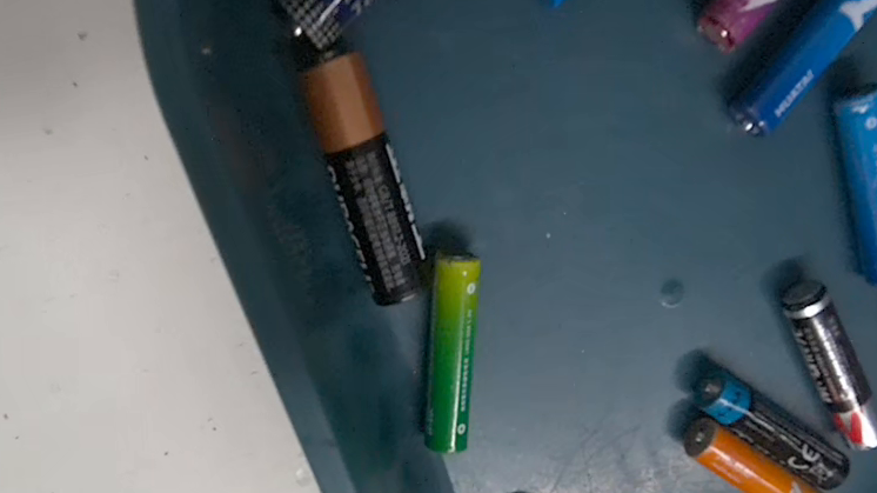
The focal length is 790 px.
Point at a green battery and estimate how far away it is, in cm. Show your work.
Position in the image: (453, 270)
Edges: (445, 452), (458, 255)
Size in pixels = √((458 − 445)² + (452 − 255)²) = 197 px
Real size ≈ 4.2 cm
Depth = focal length × real size ÷ size in pixels = 790 × 4.2 ÷ 197 = 16.8 cm
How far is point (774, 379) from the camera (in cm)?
19.7
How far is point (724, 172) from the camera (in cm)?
18.0
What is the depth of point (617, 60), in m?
0.170
